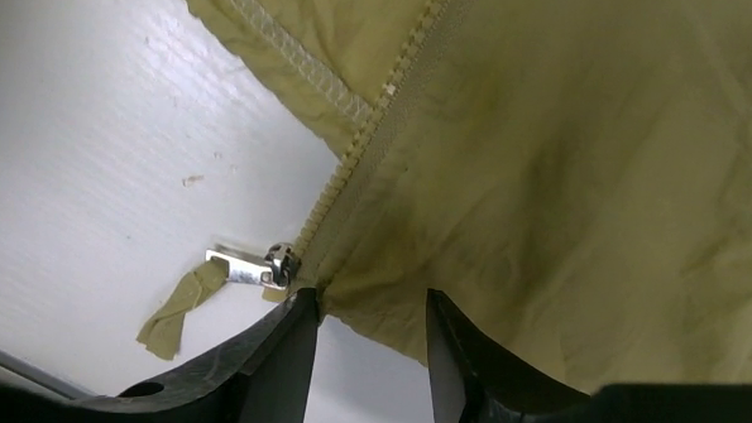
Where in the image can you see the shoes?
No shoes visible
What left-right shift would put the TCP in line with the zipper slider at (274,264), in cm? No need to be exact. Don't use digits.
Left: three centimetres
